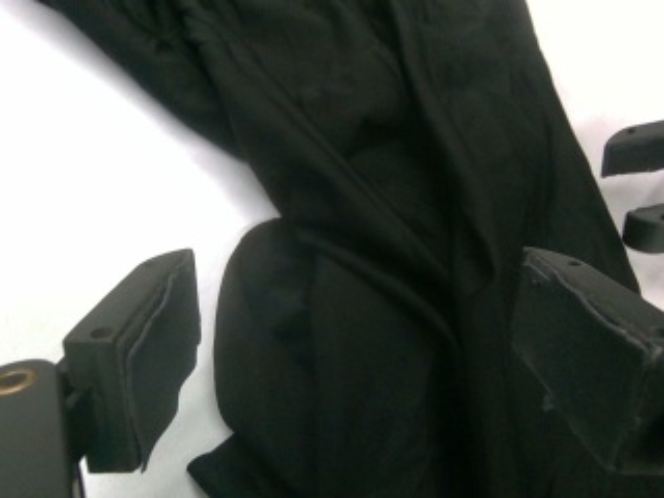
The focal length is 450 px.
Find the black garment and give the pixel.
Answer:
(407, 258)

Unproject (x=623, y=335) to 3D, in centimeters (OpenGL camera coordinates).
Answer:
(4.3, -1.3, -6.9)

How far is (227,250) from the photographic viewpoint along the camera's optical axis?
158 millimetres

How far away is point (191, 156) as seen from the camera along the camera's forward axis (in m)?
0.174

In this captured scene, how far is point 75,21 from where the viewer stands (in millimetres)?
187

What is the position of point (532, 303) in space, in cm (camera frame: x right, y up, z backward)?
(4.0, -1.1, -9.1)

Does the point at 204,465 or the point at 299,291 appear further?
the point at 299,291

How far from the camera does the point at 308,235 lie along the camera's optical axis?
159 mm

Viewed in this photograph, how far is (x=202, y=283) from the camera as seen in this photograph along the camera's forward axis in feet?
0.491

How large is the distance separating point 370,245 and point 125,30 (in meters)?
0.134

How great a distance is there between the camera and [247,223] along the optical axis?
0.546 feet

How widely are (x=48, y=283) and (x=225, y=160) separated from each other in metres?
0.077

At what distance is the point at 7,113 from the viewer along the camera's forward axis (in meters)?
0.161

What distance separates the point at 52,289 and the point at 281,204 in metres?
0.079

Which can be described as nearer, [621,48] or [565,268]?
[565,268]

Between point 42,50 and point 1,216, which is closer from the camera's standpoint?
point 1,216

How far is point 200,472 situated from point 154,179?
0.102 metres

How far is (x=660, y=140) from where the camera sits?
0.667 feet
